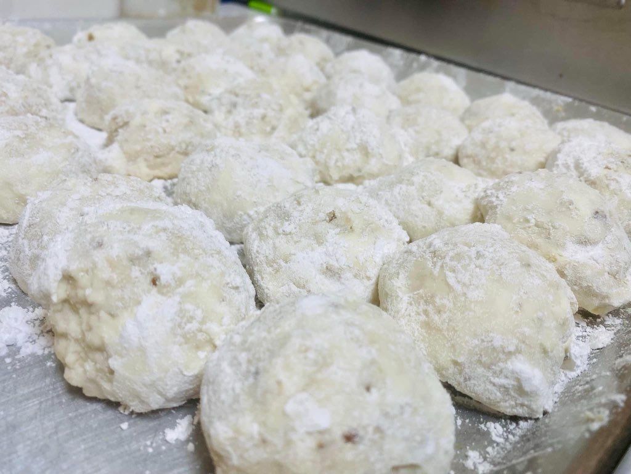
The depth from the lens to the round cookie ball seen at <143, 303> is 14 centimeters.
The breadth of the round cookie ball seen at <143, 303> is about 4 centimeters.
